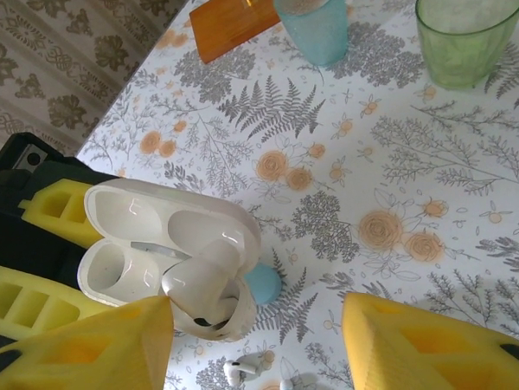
- Distance the end effector must still advance to draw even with the blue cup @ (313, 17)?
- Roughly 32.6 cm ahead of the tips.
- Quick one: is the blue cup @ (313, 17) leftward of the tool tip?
- no
- Vertical misalignment, gripper frame, to the blue cup @ (313, 17): how much and which way?
- The blue cup @ (313, 17) is 7.8 cm up.
